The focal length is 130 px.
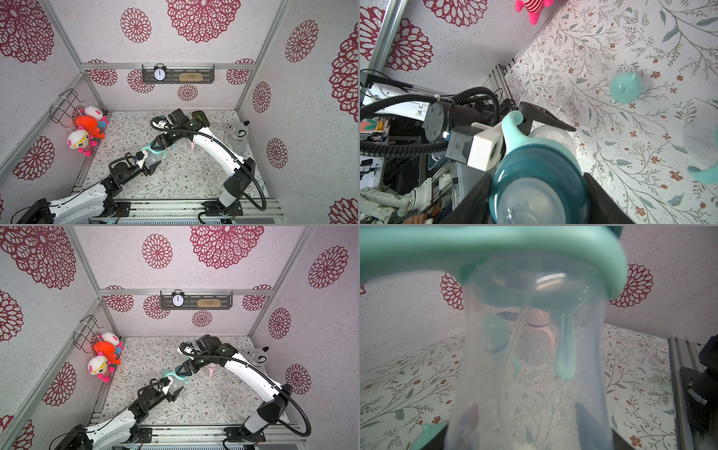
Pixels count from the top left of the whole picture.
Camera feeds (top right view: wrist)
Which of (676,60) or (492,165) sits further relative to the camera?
(676,60)

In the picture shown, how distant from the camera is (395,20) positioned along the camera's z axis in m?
0.369

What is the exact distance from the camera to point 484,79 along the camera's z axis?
698mm

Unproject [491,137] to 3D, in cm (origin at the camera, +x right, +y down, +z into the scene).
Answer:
(-4.8, 2.8, 13.3)

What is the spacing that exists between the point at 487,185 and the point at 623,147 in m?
0.319

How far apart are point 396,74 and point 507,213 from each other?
72.5 cm

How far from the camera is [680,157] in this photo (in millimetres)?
243

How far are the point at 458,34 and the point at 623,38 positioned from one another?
0.574 meters

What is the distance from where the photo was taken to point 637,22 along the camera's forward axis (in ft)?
1.073

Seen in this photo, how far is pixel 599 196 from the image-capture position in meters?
0.073

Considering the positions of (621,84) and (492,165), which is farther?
(621,84)

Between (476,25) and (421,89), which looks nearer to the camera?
(476,25)

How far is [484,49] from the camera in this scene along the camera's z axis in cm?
57.6

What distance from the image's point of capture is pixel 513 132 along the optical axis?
0.411 feet

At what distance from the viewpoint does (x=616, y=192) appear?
0.287 meters

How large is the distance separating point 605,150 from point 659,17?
1.079 feet

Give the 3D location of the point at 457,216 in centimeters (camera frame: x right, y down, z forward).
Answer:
(-3.8, 4.8, 6.0)
